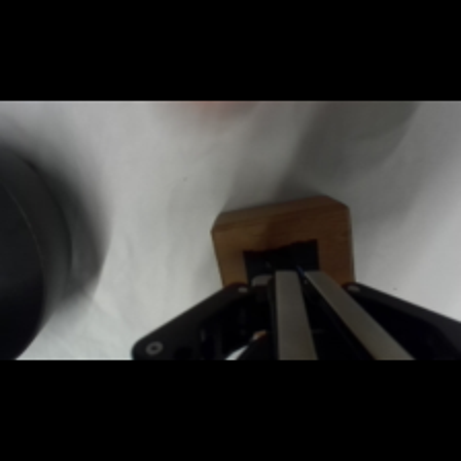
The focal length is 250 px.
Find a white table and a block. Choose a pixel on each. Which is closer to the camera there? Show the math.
White table: pixel (186, 165), depth: about 17.7 cm
Block: pixel (282, 231), depth: about 14.4 cm
Compare the depths: 14.4 < 17.7
Closer: block
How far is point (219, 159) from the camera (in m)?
0.175
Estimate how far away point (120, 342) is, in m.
0.221
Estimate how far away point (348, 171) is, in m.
0.174
